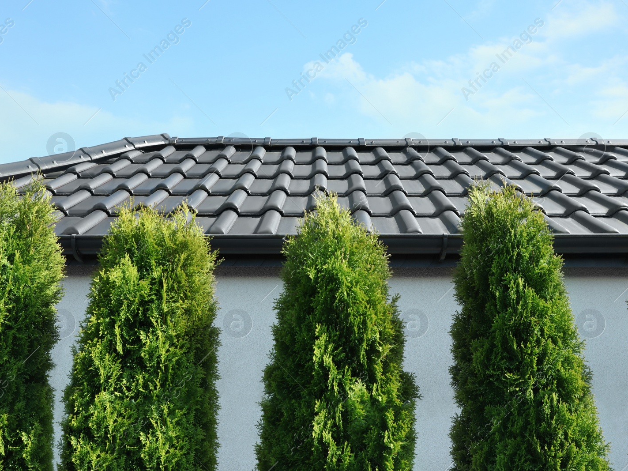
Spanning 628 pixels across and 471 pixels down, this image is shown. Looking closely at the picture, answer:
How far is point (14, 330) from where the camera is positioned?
3.78 meters

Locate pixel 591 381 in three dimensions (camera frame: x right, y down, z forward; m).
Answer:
(2.99, 1.57, 4.41)

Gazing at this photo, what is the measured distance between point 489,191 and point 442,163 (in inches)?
114

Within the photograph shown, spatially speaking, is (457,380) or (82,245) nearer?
(457,380)

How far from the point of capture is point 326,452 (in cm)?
319

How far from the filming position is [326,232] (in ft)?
12.1

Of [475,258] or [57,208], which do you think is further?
[57,208]

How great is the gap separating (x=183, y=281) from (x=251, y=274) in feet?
3.39

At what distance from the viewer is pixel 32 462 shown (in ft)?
11.9

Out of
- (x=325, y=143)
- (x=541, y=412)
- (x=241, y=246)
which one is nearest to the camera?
(x=541, y=412)

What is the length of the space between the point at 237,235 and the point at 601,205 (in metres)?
4.61

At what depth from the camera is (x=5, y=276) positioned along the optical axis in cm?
384

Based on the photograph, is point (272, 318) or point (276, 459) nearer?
point (276, 459)

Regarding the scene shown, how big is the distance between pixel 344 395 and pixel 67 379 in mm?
3202

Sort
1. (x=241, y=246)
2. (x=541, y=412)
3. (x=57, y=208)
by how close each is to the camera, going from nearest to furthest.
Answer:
(x=541, y=412) → (x=241, y=246) → (x=57, y=208)

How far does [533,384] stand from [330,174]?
402 cm

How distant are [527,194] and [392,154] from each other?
8.50 ft

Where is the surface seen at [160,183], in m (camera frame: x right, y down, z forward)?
(-2.16, -0.74, 5.97)

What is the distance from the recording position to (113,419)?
11.0 ft

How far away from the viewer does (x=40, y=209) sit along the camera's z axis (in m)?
4.16

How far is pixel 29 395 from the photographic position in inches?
150

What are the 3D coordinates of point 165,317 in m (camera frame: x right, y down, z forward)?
(-1.27, 0.70, 3.62)

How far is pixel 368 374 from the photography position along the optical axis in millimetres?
3401
